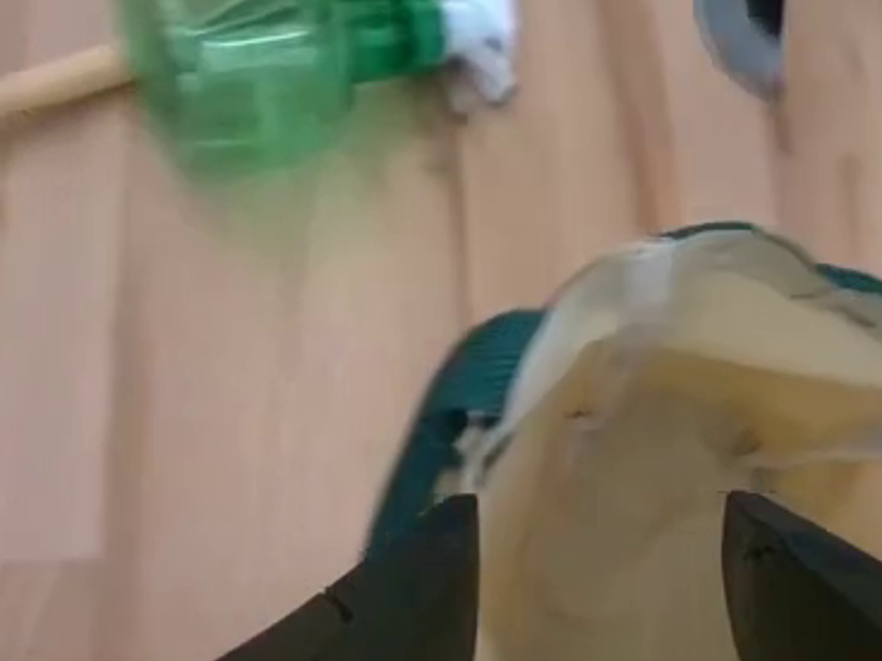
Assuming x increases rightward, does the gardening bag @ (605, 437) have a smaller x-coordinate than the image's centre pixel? No.
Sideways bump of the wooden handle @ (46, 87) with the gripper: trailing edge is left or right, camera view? Right.
